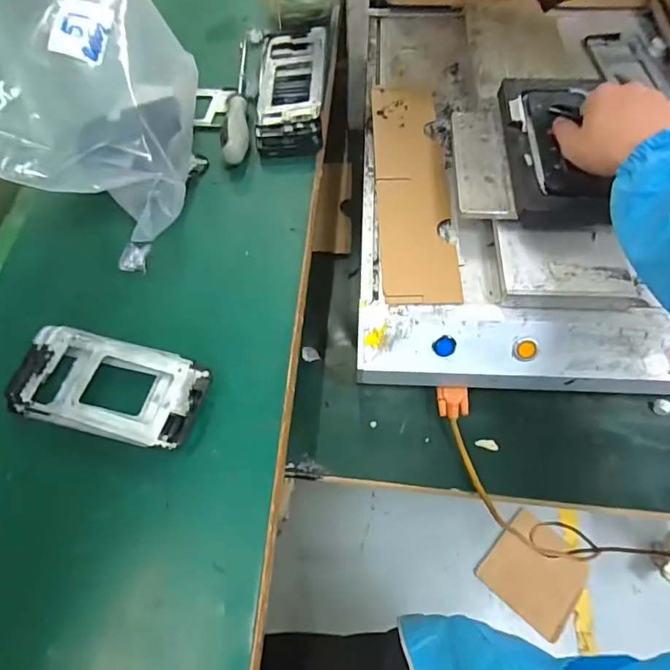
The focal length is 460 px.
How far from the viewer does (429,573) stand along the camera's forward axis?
1.017 meters

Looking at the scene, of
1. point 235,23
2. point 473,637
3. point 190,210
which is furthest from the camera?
point 235,23

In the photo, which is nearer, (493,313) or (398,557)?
(493,313)

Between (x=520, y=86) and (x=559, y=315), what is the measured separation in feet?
0.884

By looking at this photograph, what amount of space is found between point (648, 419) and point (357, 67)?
0.583 metres

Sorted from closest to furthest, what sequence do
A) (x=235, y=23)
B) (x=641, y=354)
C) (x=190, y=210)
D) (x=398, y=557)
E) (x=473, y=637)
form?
(x=473, y=637), (x=641, y=354), (x=190, y=210), (x=235, y=23), (x=398, y=557)

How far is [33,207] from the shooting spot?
506 millimetres

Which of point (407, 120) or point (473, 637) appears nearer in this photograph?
point (473, 637)

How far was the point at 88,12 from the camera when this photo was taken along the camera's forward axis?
401 millimetres

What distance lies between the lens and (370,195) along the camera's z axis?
53.6cm

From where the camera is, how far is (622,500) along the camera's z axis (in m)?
0.479

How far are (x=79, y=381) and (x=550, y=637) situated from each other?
1046 mm

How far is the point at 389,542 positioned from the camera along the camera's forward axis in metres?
1.044

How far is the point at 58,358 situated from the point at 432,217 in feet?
1.307

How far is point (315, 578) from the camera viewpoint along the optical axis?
1000 millimetres

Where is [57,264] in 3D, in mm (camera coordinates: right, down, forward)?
(-283, -72, 471)

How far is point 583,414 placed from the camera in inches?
20.78

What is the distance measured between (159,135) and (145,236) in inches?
4.06

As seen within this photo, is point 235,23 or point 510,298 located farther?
point 235,23

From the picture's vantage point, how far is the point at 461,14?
26.97 inches

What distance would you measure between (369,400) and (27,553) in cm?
39.3

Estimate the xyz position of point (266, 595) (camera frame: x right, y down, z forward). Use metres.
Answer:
(-0.049, 0.186, 0.330)

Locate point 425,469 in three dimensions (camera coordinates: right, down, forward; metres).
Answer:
(0.099, 0.147, 0.510)
